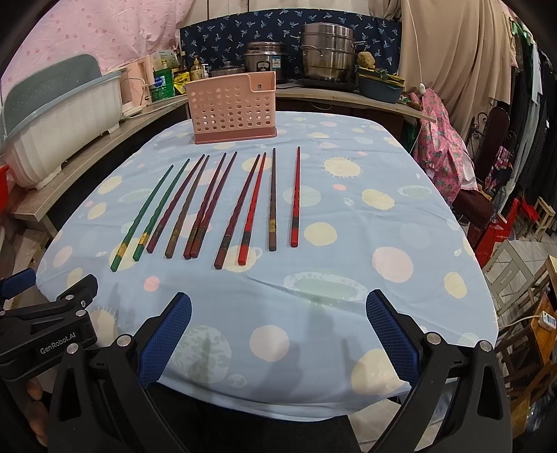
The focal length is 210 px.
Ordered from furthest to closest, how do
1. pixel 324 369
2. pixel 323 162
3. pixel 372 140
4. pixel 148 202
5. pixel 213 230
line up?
pixel 372 140, pixel 323 162, pixel 148 202, pixel 213 230, pixel 324 369

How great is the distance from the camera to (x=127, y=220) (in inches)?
10.02

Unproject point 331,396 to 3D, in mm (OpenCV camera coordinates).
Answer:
(37, 115, 118)

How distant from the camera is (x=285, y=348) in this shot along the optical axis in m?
0.145

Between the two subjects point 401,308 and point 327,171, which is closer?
point 401,308

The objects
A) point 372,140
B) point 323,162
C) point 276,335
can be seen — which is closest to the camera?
point 276,335

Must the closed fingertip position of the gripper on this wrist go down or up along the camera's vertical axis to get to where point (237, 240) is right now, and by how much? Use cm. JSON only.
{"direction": "up", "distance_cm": 3.0}

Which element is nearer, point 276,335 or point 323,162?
point 276,335

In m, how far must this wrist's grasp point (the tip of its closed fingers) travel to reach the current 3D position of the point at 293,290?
0.054

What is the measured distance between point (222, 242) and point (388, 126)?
1.002 m

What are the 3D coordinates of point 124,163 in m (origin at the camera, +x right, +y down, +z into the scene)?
(-0.373, -0.168, 0.398)

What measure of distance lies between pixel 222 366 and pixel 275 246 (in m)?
0.123

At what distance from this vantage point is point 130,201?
285 millimetres

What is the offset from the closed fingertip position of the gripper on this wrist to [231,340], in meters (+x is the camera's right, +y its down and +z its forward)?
(-0.038, 0.045, 0.020)

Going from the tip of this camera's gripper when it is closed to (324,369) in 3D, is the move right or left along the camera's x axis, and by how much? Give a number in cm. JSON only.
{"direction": "right", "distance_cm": 3.1}

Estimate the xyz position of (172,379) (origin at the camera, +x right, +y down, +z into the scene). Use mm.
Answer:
(-84, 113, 125)

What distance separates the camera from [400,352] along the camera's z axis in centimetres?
6.9

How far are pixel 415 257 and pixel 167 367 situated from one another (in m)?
0.257

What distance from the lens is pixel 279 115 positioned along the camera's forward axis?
567mm

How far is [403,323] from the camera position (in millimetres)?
76

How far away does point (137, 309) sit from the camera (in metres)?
0.163

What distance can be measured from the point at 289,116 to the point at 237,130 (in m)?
0.225

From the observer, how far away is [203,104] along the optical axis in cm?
36.7

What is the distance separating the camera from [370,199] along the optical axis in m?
0.269

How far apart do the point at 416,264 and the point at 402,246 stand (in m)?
0.027

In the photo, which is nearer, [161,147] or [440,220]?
[440,220]
